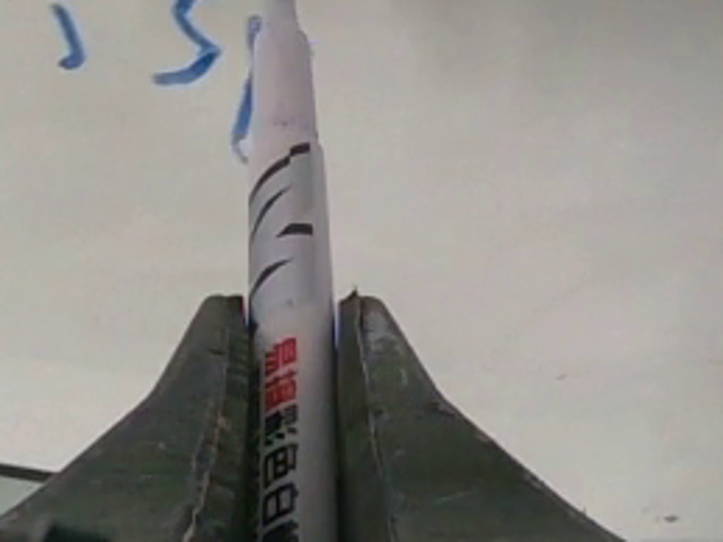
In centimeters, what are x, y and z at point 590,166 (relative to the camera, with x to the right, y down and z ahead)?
(4.2, -2.0, 22.5)

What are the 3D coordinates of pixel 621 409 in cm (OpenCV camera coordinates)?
(5.8, 3.1, 27.5)

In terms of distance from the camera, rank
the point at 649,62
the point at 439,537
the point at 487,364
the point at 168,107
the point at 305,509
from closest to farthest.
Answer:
the point at 439,537 → the point at 305,509 → the point at 649,62 → the point at 168,107 → the point at 487,364

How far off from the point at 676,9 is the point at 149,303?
13.9 centimetres

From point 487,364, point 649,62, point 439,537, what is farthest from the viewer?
point 487,364

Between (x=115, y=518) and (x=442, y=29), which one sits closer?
(x=115, y=518)

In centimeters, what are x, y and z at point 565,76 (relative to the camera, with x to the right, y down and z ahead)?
(3.6, -3.4, 21.1)

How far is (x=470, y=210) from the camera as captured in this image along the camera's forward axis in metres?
0.24

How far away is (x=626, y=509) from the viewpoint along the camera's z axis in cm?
30.3

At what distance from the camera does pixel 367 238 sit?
0.818 feet

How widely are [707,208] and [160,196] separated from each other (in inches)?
4.31

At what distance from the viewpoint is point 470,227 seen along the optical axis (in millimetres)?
242

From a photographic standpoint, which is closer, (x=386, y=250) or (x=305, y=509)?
(x=305, y=509)

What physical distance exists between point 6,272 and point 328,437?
0.636 feet

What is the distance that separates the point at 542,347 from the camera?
26.4cm

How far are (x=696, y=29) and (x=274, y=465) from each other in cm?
13.1

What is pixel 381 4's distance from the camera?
0.678 feet

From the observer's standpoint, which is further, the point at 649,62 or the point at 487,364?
the point at 487,364

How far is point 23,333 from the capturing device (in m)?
0.29

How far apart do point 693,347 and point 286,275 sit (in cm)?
14.8

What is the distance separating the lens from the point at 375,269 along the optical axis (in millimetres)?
256

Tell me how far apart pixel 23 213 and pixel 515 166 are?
10.9 cm

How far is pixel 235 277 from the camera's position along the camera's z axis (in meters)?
0.27
